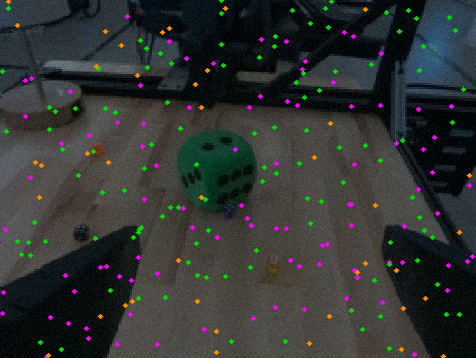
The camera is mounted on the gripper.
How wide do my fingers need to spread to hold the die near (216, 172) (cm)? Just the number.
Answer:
9.8
